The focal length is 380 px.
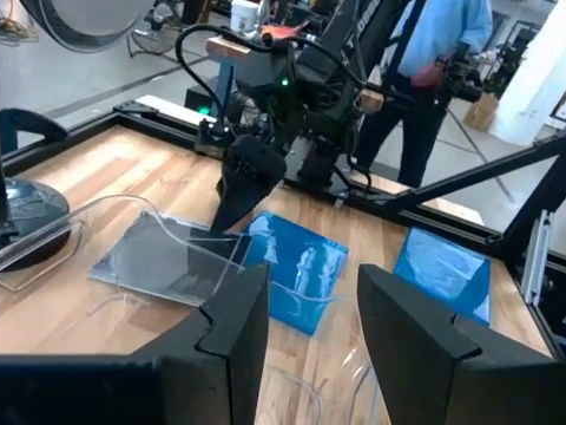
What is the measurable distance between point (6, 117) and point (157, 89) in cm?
322.8

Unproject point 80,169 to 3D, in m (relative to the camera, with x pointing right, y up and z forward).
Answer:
(-0.287, 0.061, 0.543)

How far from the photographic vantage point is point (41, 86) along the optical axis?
111.43 inches

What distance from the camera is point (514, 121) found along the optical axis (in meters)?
4.225

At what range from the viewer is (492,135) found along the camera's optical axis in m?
4.465

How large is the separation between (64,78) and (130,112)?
292.1cm

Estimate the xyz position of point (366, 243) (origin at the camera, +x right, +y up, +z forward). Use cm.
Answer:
(13.0, -4.9, 59.5)

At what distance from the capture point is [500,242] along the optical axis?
0.646 m

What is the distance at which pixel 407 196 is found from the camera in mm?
671

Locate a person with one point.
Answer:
[426,48]

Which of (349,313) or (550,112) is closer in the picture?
(349,313)

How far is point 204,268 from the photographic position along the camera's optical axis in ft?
1.461

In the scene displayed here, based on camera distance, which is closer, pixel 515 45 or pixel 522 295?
pixel 522 295

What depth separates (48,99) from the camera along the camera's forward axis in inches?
105.48

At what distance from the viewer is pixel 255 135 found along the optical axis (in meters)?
0.464

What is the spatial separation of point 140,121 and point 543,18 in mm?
4796

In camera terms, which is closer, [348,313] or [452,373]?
[452,373]
